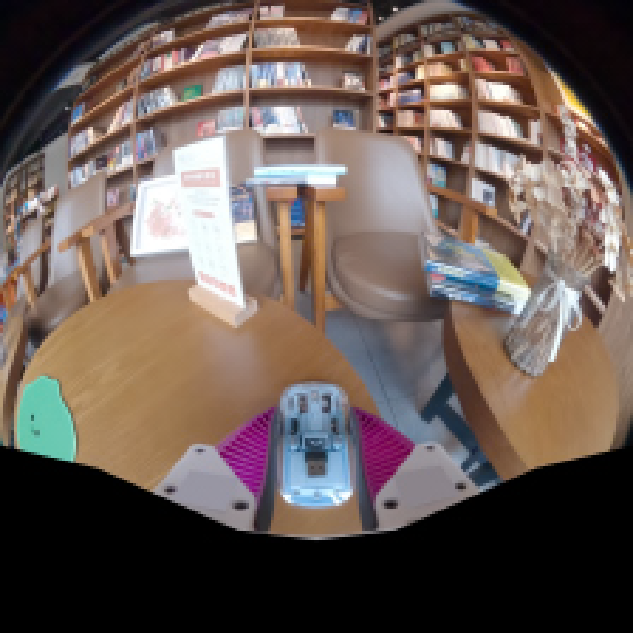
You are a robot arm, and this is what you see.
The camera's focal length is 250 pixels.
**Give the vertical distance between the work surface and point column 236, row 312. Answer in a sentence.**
It's 1.6 cm up.

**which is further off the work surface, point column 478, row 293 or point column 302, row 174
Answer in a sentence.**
Point column 302, row 174 is higher.

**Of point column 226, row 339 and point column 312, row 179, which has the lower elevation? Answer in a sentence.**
It's point column 226, row 339.

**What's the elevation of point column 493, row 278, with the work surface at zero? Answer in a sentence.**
Its height is 4.9 cm.

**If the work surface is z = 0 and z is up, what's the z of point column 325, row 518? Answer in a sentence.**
Its height is 0.0 cm.

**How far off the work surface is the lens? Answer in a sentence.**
It's 19.9 cm up.

